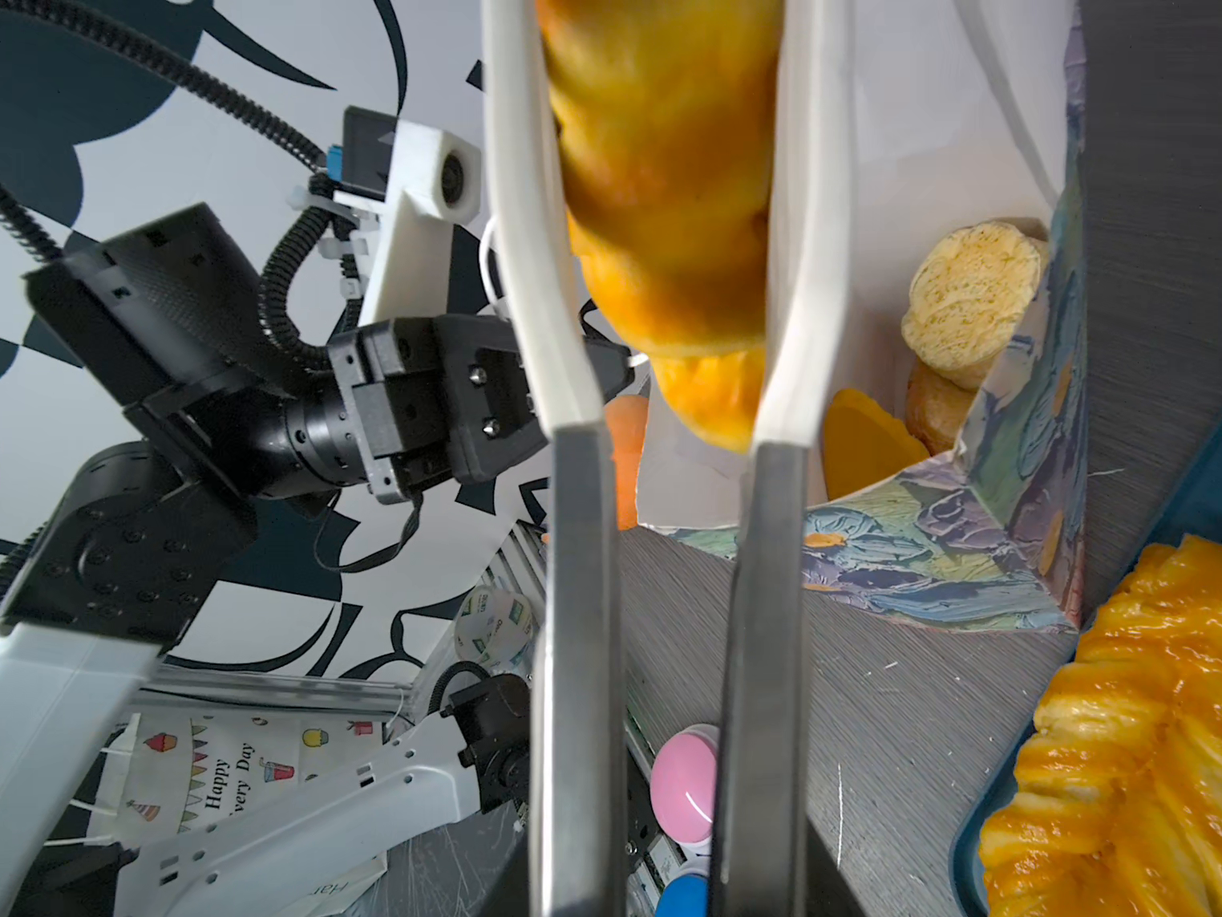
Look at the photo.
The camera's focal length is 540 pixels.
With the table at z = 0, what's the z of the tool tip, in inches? 12.6 in.
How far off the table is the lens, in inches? 15.8 in.
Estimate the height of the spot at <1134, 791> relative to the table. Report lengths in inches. 1.1 in.
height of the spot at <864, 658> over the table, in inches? 0.0 in.
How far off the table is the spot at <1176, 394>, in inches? 0.0 in.
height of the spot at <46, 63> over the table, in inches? 19.2 in.
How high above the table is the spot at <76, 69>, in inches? 18.7 in.
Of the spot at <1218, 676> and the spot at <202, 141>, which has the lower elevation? The spot at <1218, 676>.
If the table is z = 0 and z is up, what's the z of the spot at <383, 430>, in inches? 12.9 in.
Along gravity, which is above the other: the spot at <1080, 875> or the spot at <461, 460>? The spot at <461, 460>.
